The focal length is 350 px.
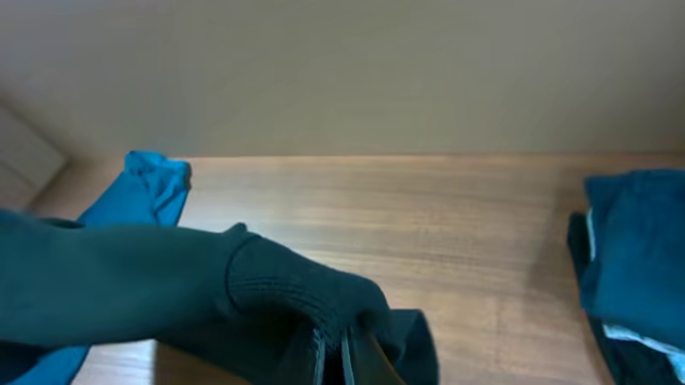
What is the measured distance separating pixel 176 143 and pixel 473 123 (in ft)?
2.170

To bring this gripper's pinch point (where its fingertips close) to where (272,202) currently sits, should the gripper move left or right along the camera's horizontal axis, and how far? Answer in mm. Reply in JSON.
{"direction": "left", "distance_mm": 136}

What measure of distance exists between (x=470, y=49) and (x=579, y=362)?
441mm

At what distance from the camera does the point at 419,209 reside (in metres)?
0.625

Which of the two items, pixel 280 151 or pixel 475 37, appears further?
pixel 280 151

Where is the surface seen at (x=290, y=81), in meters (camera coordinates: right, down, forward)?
(-0.084, -0.192, 0.606)

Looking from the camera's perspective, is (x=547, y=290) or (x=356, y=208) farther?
(x=356, y=208)

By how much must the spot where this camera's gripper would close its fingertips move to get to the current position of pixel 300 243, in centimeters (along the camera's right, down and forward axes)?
(-7.1, 6.0, 54.2)

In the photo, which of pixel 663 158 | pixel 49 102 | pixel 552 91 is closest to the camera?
pixel 552 91

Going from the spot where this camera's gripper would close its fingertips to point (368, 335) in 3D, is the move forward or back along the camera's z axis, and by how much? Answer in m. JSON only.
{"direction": "back", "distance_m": 0.023}

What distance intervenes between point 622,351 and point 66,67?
1.009 meters

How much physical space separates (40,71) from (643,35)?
3.372 ft

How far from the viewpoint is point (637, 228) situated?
16.41 inches

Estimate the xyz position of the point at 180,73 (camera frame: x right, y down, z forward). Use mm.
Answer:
(-292, -218, 635)

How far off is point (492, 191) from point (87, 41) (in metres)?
0.767

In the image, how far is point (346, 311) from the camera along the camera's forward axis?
0.275 ft

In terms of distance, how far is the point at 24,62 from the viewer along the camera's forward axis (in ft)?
2.248

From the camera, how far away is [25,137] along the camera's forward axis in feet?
2.887

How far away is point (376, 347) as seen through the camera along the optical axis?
0.067 meters

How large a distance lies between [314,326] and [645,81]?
2.083 ft

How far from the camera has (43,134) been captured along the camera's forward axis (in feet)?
2.935

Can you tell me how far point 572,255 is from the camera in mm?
516

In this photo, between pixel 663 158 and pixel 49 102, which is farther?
pixel 49 102

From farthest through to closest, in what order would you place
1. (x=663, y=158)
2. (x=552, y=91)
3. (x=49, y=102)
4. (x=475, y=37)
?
(x=49, y=102) > (x=663, y=158) > (x=552, y=91) > (x=475, y=37)

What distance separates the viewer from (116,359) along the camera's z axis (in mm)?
573

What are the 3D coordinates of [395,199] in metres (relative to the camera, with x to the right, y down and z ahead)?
(0.106, 0.015, 0.649)

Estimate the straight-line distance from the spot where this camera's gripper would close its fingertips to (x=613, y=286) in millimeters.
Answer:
432
